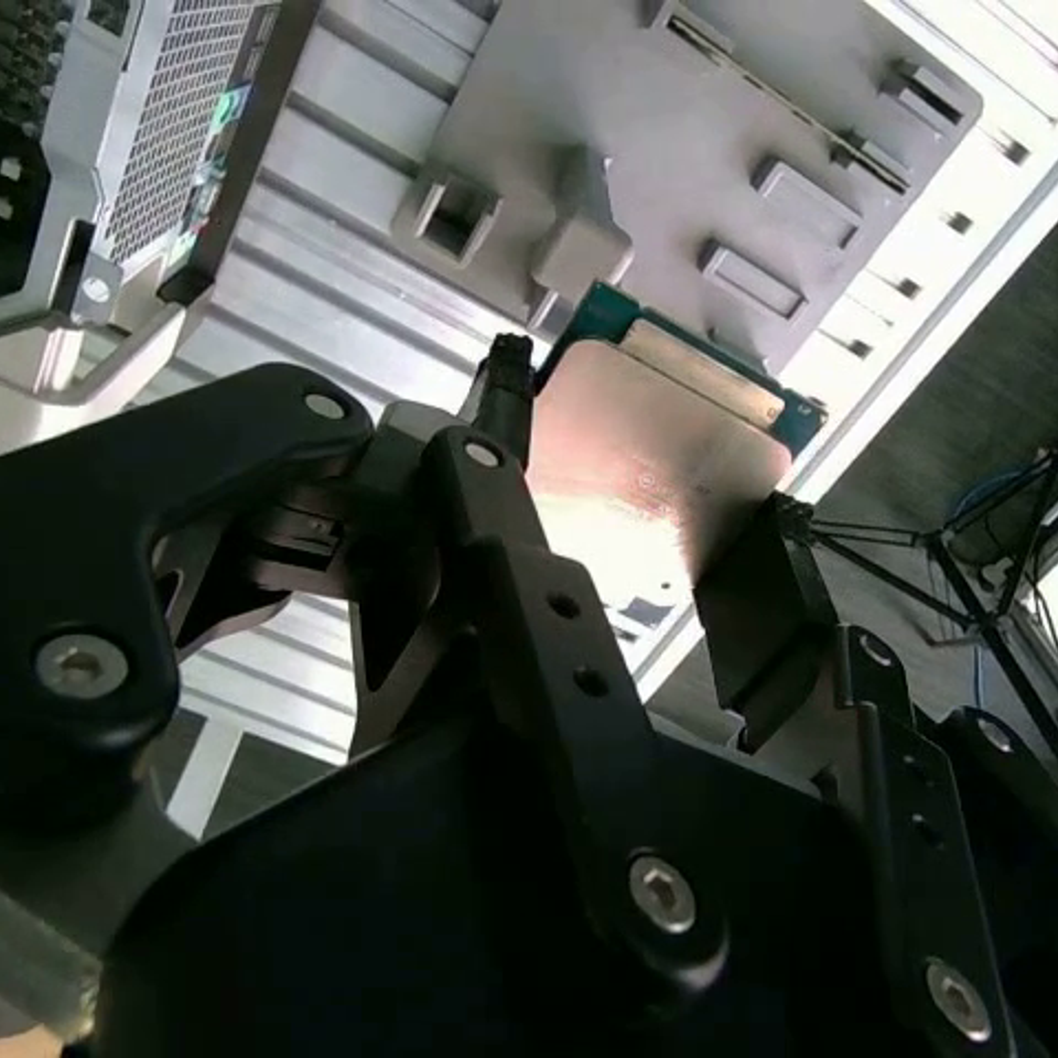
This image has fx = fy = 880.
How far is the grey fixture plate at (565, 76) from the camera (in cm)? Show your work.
Actual size ≈ 21.6 cm
Edges: (476, 54), (871, 251)
Size in the image = √((871 - 476)² + (251 - 54)²) = 441 px
Distance from the camera = focal length · actual size / size in the image = 880 · 21.6 / 441 = 43.1 cm
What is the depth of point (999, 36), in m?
0.399
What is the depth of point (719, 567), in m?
0.152
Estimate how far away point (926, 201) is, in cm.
44.0
